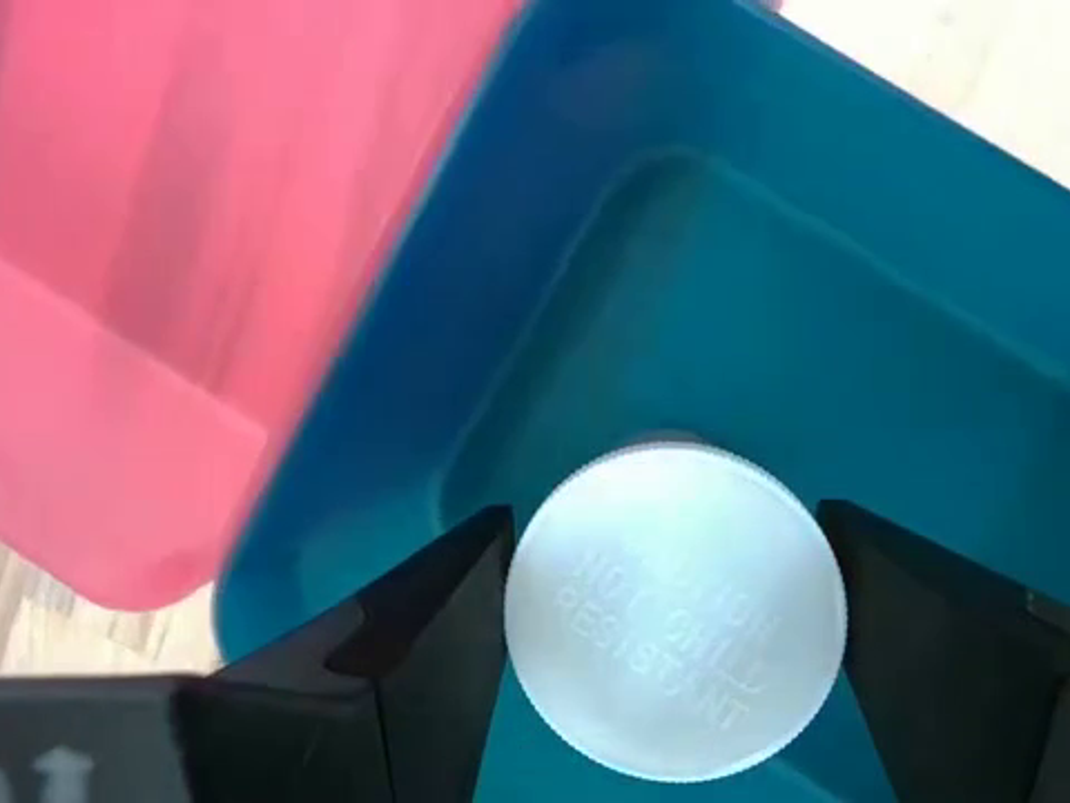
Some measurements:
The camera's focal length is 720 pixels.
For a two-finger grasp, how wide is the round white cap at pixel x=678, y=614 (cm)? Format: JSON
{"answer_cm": 4.2}
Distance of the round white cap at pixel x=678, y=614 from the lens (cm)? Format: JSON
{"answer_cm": 8.9}
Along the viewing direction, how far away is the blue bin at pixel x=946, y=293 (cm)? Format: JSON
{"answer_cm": 15.1}
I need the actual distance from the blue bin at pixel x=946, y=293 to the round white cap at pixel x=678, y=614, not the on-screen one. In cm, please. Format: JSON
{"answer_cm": 10.2}
